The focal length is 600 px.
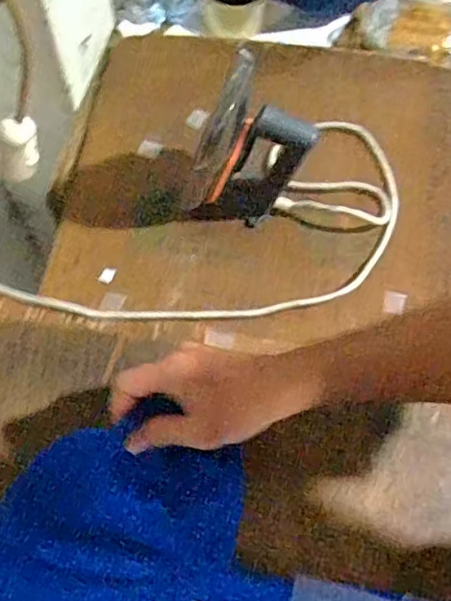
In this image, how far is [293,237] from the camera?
672 mm

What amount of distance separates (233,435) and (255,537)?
5.64 inches

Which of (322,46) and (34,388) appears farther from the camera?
(322,46)

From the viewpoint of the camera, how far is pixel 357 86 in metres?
0.771

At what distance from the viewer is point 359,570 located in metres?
0.529

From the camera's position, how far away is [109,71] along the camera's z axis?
80.3 centimetres

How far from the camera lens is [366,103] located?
754mm

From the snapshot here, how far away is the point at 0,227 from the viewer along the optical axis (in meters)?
1.059

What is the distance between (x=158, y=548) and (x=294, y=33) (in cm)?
65.7

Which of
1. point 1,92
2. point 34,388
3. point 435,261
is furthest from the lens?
point 1,92

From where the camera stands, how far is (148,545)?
52.9cm

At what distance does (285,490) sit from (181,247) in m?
0.277

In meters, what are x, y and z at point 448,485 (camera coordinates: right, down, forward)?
(0.200, 0.166, 0.556)

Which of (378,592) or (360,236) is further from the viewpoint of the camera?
(360,236)

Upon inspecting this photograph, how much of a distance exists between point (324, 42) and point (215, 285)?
40.2cm

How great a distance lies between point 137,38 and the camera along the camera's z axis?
80.7cm

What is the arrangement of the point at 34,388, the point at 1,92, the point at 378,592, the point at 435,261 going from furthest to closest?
the point at 1,92
the point at 435,261
the point at 34,388
the point at 378,592

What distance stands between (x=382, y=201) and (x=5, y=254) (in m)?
0.718

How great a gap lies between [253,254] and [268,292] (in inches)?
1.93

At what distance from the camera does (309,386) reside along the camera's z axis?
0.443 meters

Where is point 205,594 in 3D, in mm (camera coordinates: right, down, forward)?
(-17, 245, 511)

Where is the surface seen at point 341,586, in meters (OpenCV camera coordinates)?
(0.095, 0.235, 0.508)
